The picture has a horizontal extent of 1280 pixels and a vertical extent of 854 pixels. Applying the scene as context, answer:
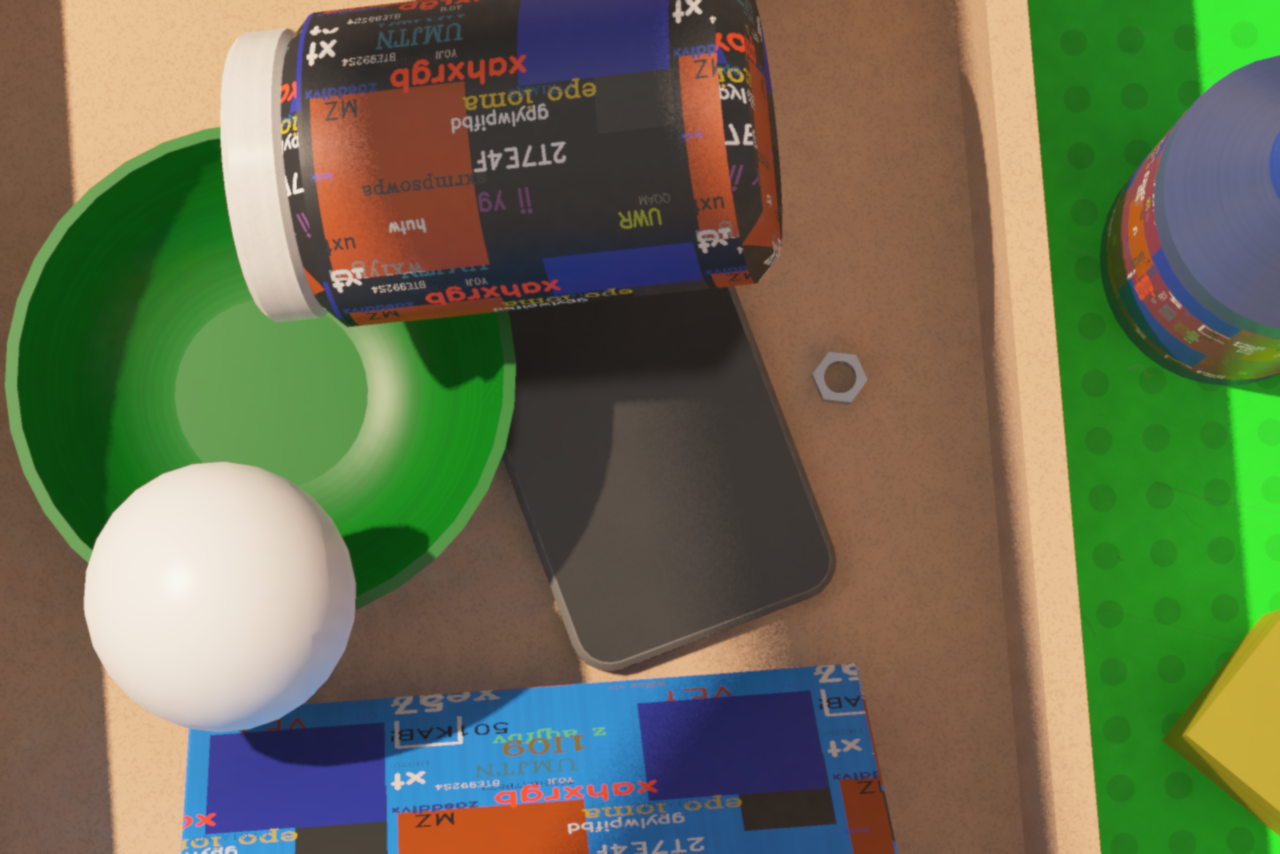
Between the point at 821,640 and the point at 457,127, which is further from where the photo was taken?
the point at 821,640

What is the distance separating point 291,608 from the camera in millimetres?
1017

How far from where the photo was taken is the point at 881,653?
44.41 inches

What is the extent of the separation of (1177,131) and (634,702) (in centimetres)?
20.5

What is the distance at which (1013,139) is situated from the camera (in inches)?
42.14

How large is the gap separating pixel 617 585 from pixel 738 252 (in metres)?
0.138

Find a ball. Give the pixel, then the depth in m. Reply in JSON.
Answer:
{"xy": [220, 596], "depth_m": 1.010}

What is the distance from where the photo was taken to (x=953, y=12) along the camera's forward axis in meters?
1.147

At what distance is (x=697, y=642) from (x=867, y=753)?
0.259 feet

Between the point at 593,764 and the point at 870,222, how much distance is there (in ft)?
0.575

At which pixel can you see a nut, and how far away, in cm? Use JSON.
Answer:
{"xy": [846, 361], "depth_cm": 112.9}

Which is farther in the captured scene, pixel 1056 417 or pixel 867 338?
pixel 867 338

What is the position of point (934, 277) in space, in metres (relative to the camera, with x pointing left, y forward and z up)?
(-0.080, 1.139, 0.040)

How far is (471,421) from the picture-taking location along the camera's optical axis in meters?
1.105

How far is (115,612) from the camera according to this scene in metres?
1.019

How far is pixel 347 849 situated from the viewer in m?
1.038

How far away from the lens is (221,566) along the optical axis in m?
1.011

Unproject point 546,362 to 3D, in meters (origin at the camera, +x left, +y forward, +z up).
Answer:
(0.025, 1.126, 0.017)
